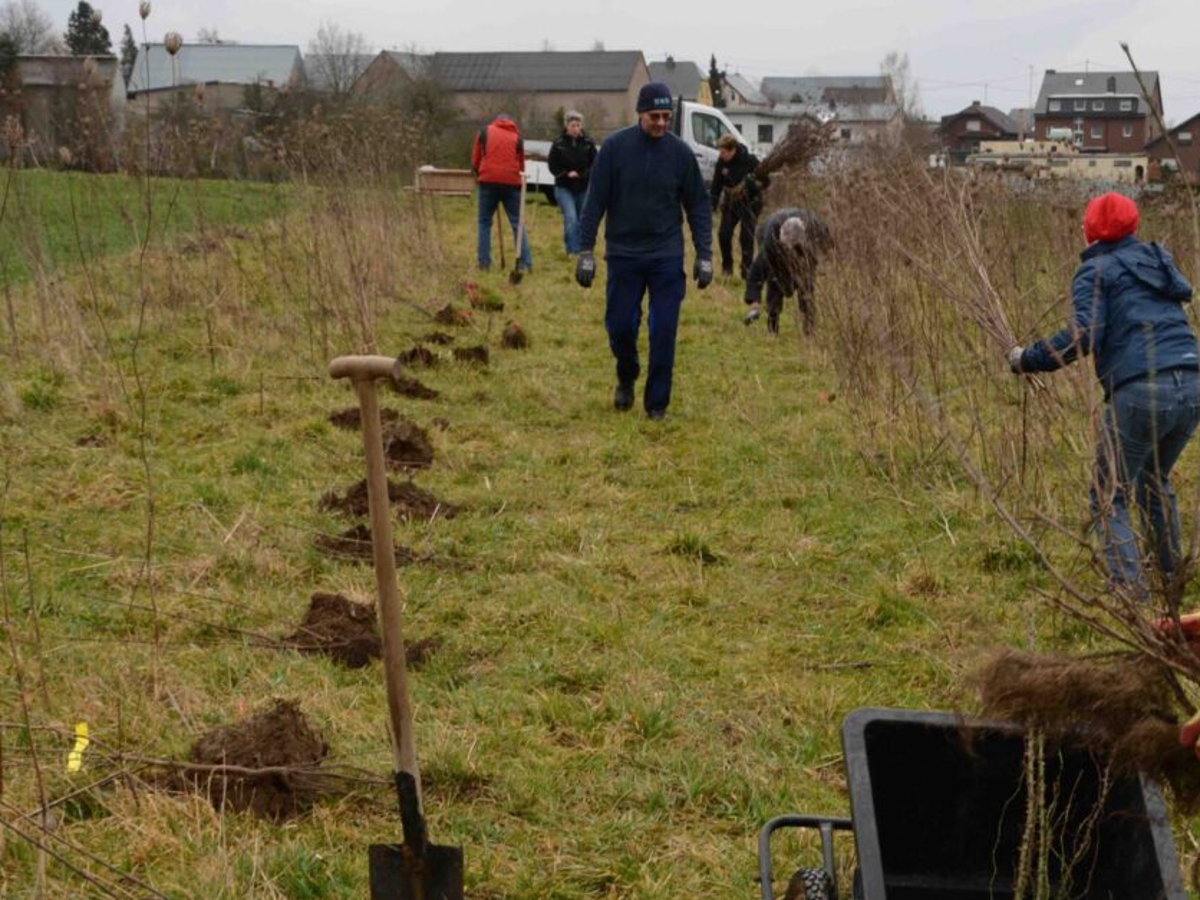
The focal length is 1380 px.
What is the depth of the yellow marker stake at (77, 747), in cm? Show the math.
Edge pixels: (84, 721), (71, 775)
Real span ≈ 13.1 cm
Span in pixels = √((84 - 71)² + (775 - 721)²) = 56 px
Depth = focal length · real span / span in pixels = 1380 · 13.1 / 56 = 322.8 cm
